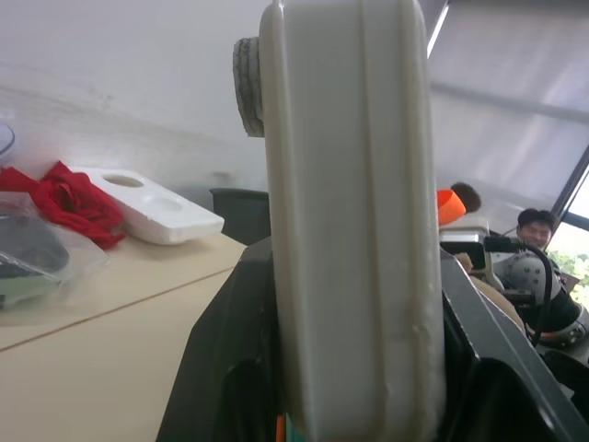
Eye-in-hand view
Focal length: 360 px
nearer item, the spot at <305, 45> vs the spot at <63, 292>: the spot at <305, 45>
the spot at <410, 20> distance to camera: 6.0 cm
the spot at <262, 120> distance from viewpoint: 6.6 cm
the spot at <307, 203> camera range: 6.0 cm
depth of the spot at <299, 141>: 6.0 cm
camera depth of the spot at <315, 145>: 6.0 cm
